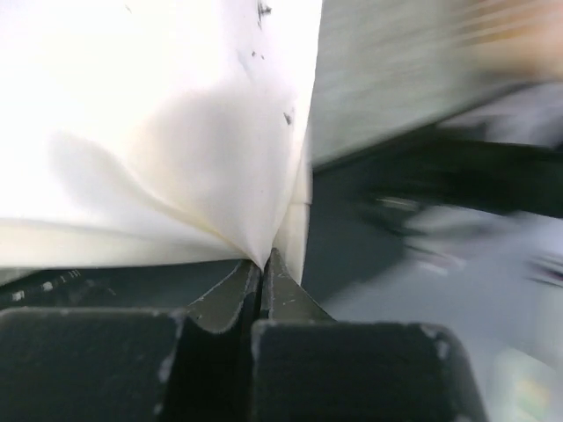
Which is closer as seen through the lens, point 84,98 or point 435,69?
point 84,98

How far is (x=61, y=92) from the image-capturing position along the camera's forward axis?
0.163m

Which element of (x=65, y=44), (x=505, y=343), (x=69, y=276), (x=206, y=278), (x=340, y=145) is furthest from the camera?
(x=505, y=343)

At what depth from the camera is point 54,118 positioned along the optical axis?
0.164 meters

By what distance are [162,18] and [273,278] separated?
144 mm

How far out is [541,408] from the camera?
69.6 cm

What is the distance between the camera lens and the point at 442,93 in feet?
1.099

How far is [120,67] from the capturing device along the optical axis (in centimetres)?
17.1

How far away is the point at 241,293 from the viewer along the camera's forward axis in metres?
0.093

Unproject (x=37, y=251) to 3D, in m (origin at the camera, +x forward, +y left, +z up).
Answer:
(0.176, 0.126, -0.020)

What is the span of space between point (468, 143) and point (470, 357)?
14.12 inches

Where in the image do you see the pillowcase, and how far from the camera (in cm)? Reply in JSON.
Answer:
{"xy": [159, 132], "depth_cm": 17.9}

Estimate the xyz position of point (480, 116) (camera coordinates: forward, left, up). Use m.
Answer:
(0.376, -0.221, 0.107)

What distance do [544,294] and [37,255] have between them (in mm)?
783

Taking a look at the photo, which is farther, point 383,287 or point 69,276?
point 383,287

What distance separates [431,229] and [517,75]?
0.533ft

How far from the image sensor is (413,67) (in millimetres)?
304

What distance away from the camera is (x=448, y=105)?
344mm
